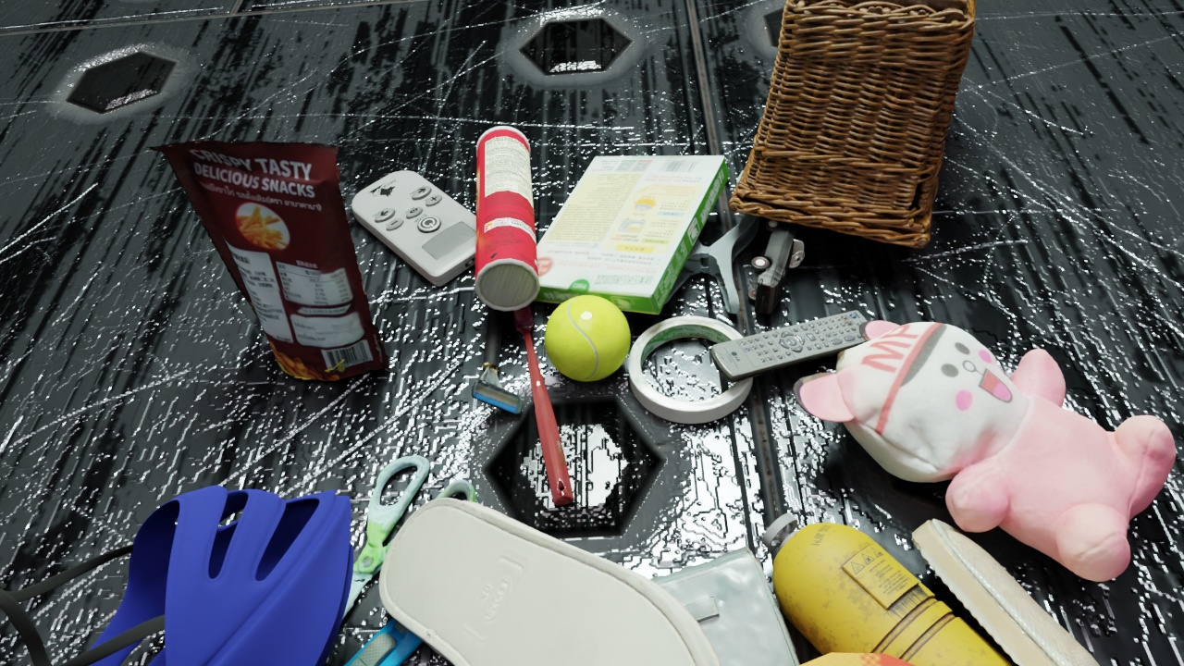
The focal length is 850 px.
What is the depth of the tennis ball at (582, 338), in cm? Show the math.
Edges: (544, 337), (631, 337)
Real size across the view ≈ 6.6 cm
Size in the image = 631 - 544 = 87 px
Distance = focal length · real size / size in the image = 850 · 6.6 / 87 = 64.5 cm
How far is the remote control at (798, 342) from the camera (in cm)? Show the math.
Edges: (713, 361), (866, 321)
Real size across the view ≈ 11.9 cm
Size in the image = √((866 - 713)² + (361 - 321)²) = 158 px
Distance = focal length · real size / size in the image = 850 · 11.9 / 158 = 64.0 cm
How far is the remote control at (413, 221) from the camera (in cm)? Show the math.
Edges: (372, 183), (472, 264)
Real size across the view ≈ 11.8 cm
Size in the image = √((472 - 372)² + (264 - 183)²) = 129 px
Distance = focal length · real size / size in the image = 850 · 11.8 / 129 = 77.8 cm
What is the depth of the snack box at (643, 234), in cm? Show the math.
Edges: (538, 300), (724, 158)
Real size across the view ≈ 19.9 cm
Size in the image = √((724 - 538)² + (300 - 158)²) = 234 px
Distance = focal length · real size / size in the image = 850 · 19.9 / 234 = 72.3 cm
